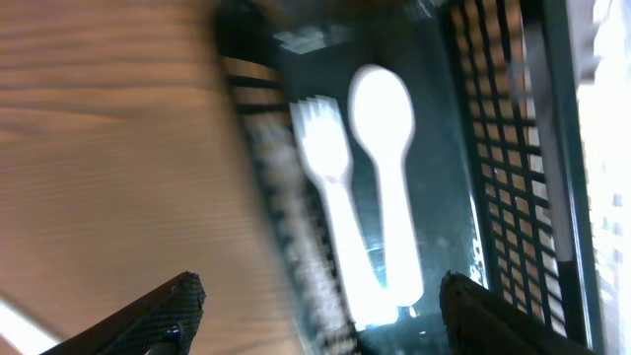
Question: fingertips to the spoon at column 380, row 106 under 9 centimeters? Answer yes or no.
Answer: no

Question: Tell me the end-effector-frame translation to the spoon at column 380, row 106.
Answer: Shift 4.0 centimeters right, 2.3 centimeters up and 13.2 centimeters forward.

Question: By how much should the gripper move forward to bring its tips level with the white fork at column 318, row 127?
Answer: The white fork at column 318, row 127: 13.3 centimeters.

